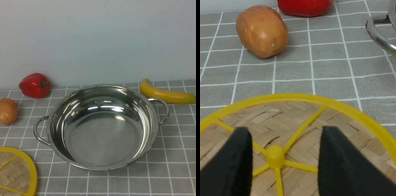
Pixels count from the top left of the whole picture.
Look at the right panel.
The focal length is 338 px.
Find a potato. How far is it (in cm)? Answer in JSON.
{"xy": [262, 31], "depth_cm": 41.7}
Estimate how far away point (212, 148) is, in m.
0.305
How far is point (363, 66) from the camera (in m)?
0.408
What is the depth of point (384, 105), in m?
0.351
